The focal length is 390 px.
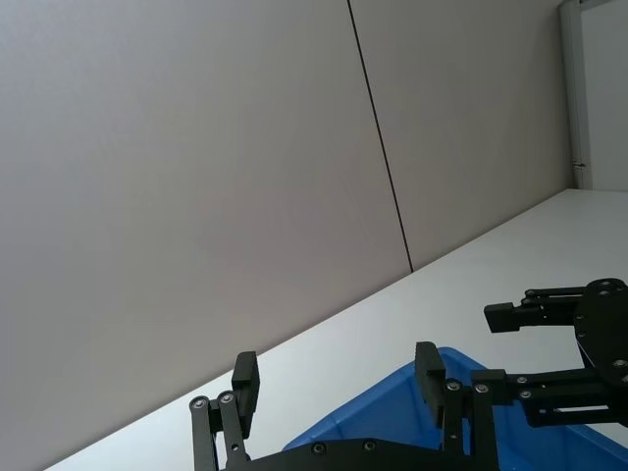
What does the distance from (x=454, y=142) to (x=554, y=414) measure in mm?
550

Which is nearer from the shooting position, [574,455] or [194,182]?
[574,455]

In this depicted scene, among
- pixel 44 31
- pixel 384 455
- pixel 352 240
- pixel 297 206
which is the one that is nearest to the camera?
pixel 384 455

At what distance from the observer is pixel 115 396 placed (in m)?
0.469

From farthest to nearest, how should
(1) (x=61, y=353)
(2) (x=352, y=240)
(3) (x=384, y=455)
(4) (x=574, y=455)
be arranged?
(2) (x=352, y=240) → (1) (x=61, y=353) → (4) (x=574, y=455) → (3) (x=384, y=455)

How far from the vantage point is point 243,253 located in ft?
1.705

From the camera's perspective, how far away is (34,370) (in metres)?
0.425

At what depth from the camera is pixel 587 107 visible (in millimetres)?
719

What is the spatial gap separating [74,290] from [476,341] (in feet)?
1.527

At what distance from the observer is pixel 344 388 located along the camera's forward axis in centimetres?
43.8

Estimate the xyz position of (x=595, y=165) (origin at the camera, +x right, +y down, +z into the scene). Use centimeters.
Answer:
(54.3, -12.5, 74.4)

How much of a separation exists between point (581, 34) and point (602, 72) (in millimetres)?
78

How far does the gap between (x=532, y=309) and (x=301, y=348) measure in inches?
13.49

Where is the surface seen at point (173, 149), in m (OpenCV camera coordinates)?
(-0.171, -0.096, 0.463)

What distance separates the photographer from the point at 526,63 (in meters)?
0.698

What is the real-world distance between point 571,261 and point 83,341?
0.652 m

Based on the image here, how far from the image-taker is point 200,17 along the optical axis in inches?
17.96

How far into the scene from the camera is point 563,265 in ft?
1.802

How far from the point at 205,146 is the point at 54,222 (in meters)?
0.187

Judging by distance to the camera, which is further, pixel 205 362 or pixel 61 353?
pixel 205 362

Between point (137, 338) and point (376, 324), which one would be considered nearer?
point (137, 338)

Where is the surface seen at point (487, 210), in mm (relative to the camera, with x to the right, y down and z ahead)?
(319, -36, 718)

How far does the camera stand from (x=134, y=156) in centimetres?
44.6
